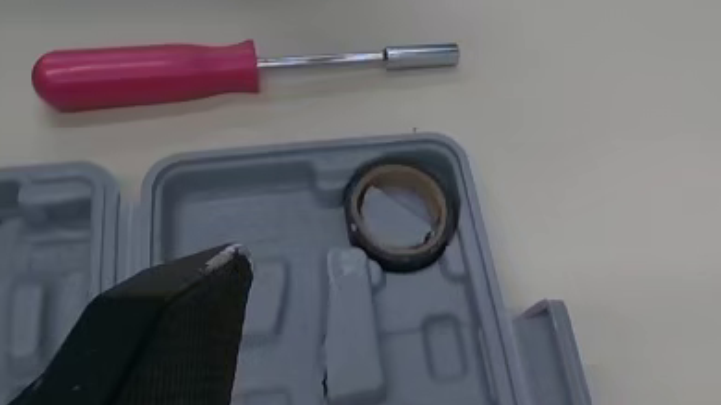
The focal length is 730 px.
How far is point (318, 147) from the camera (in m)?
0.27
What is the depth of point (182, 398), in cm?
7.5
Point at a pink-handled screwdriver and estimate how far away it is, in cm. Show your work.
Position in the image: (163, 73)
Endpoints: (34, 82), (458, 58)
Size in the image = sqrt((458 - 34)**2 + (82 - 58)**2) = 425 px
Physical size ~ 17.1 cm
Depth = focal length * physical size / size in the image = 730 * 17.1 / 425 = 29.4 cm
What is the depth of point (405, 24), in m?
0.33
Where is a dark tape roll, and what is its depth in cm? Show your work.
Position in the image: (394, 171)
Endpoints: (353, 178), (445, 249)
Size in the image = sqrt((445 - 353)**2 + (249 - 178)**2) = 116 px
Physical size ~ 4.4 cm
Depth = focal length * physical size / size in the image = 730 * 4.4 / 116 = 27.7 cm
